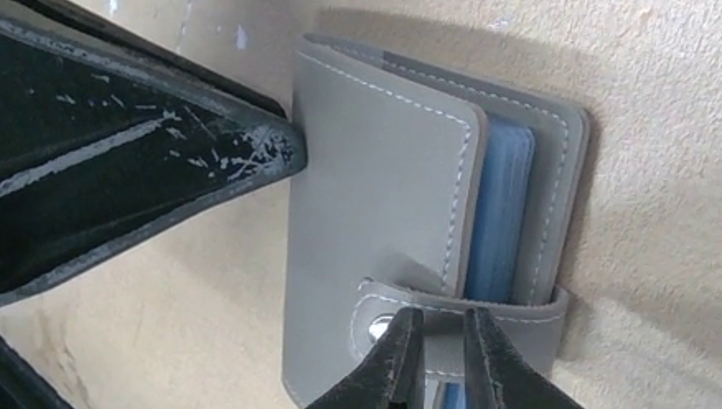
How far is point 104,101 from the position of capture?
16.8cm

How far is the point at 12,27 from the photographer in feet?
0.492

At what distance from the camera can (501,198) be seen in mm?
147

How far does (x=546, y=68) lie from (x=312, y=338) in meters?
0.101

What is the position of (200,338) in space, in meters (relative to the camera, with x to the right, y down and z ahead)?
(-0.061, 0.053, 0.285)

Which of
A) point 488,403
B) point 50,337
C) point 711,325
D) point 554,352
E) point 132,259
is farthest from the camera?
point 50,337

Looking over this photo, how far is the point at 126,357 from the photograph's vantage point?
336 millimetres

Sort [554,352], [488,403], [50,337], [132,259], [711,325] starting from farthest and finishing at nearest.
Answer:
[50,337] > [132,259] > [554,352] > [711,325] > [488,403]

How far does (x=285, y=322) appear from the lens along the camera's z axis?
0.707 ft

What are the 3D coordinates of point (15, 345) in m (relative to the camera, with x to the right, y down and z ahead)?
(-0.199, 0.083, 0.437)

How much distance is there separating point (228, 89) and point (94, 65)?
0.038 meters

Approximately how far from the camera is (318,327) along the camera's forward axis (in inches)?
7.93

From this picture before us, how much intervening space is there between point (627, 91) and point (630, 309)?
4.7cm

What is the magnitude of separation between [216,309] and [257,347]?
24 mm

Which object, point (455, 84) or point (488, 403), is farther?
point (455, 84)

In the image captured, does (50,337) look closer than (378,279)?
No

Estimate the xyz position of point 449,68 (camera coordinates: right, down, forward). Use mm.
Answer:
(21, -32, 168)

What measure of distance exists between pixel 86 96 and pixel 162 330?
160mm

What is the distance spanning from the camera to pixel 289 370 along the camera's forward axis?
21.9cm

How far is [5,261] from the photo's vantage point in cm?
16.7

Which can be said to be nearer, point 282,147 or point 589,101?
point 589,101

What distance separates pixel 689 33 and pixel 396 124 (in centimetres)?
6.3

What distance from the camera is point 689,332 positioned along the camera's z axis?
0.141m
